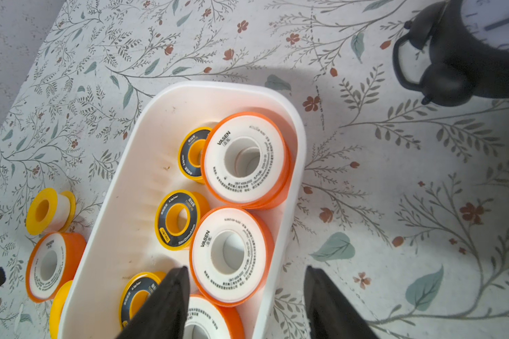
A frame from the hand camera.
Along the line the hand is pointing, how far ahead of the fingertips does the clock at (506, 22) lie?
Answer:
11.9 centimeters
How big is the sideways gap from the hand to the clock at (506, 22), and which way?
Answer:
Right 18.1 centimeters
